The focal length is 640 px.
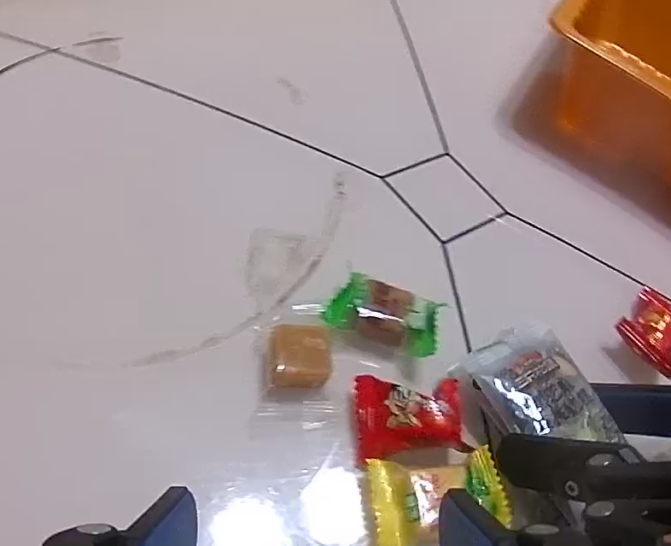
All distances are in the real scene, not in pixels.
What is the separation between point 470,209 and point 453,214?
1.1 cm

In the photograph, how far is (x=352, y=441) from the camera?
219mm

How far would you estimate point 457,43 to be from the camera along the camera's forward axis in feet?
1.32

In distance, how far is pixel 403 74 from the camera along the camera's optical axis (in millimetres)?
363

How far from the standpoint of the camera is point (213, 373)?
225 mm

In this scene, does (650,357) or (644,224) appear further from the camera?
(644,224)

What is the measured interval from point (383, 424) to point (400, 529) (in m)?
0.04

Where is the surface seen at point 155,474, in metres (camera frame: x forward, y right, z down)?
(0.198, -0.060, 0.066)

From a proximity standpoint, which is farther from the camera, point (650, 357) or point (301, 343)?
point (650, 357)

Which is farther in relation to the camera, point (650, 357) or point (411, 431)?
point (650, 357)

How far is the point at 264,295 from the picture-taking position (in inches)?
9.84

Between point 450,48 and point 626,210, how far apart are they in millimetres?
154

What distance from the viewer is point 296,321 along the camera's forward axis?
0.804 feet

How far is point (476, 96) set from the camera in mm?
365

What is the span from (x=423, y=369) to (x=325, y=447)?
0.05 metres

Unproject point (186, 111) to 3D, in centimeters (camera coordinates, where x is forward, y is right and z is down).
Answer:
(30.9, -7.4, -8.2)

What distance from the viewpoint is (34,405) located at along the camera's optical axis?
203 millimetres
